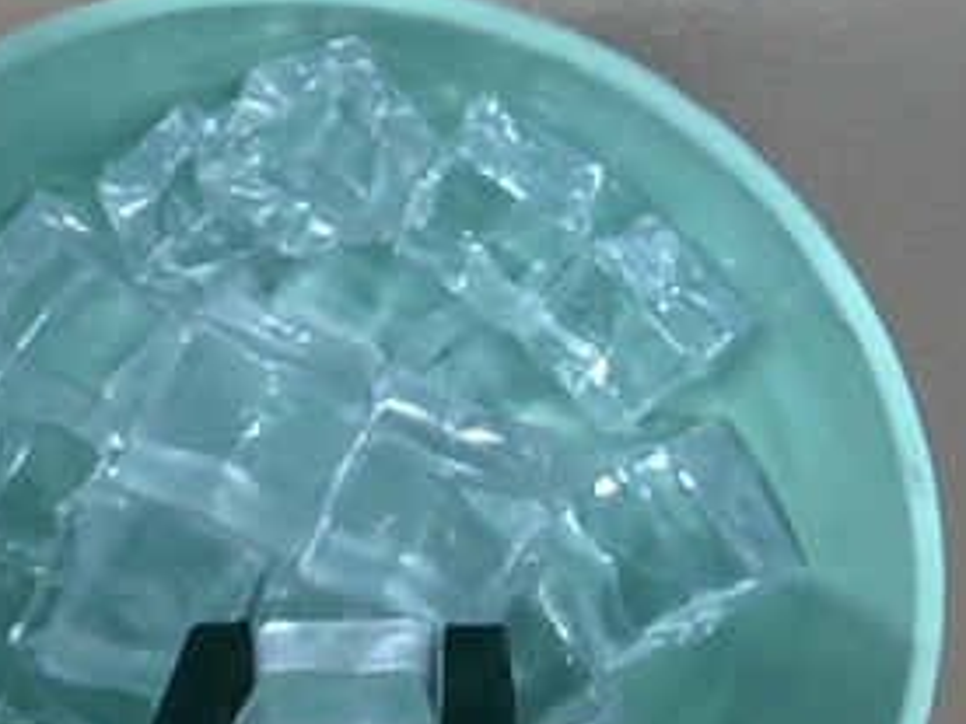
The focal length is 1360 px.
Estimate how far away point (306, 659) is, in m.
0.153
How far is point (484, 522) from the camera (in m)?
0.168
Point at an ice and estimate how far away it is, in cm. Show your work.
Pixel: (631, 323)
Edges: (568, 388), (699, 257)
Apparent span = √((699 - 568)² + (388 - 257)²) = 185 px
True span ≈ 2.2 cm
Distance from the camera = focal length × true span / apparent span = 1360 × 2.2 / 185 = 16.2 cm
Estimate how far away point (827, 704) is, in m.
0.150
